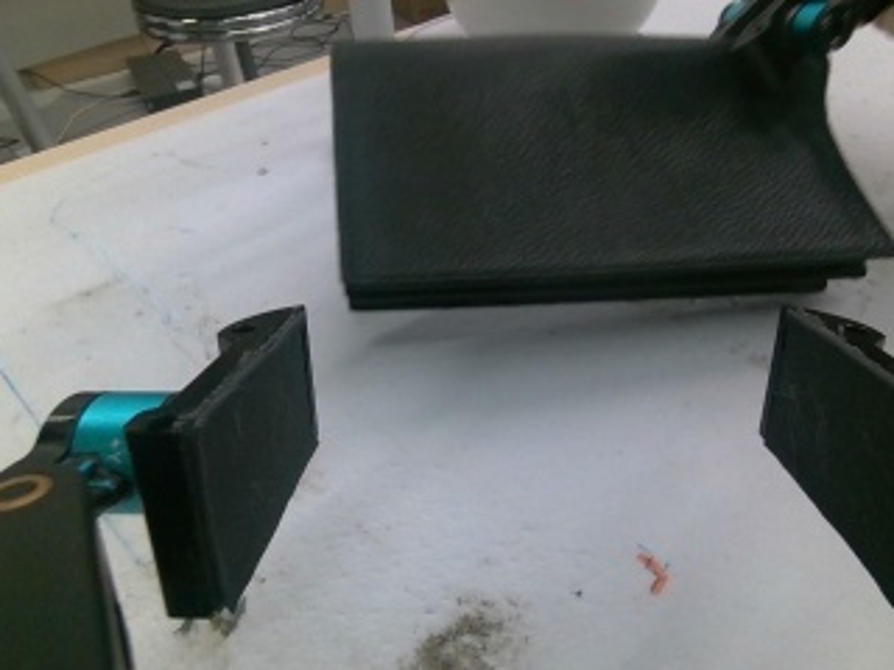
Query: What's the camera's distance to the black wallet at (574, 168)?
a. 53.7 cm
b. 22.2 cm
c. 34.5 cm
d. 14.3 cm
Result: b
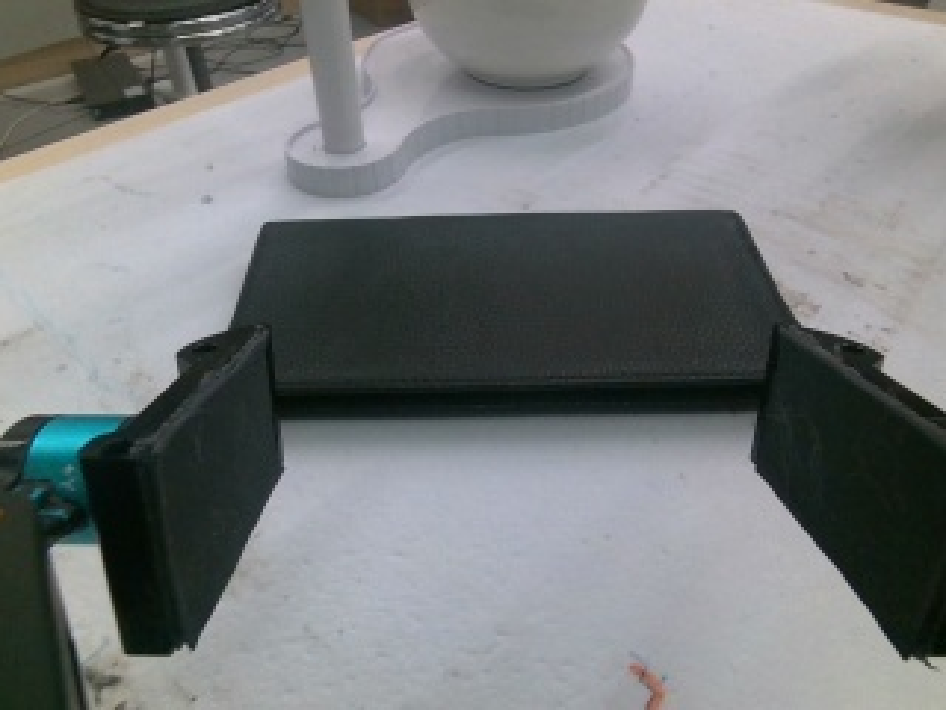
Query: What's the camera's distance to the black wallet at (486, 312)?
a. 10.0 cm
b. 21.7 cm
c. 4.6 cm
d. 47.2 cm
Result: b
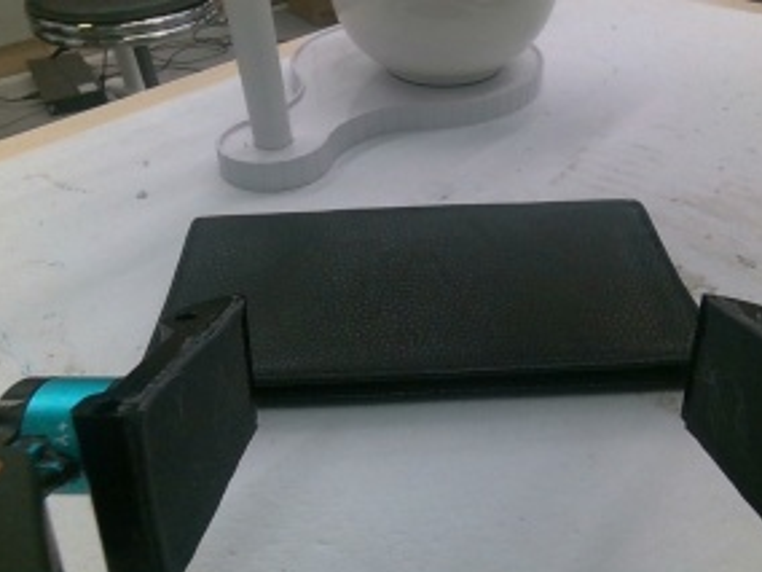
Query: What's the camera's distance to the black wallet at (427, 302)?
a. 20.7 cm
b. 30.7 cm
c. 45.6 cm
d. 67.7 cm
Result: a
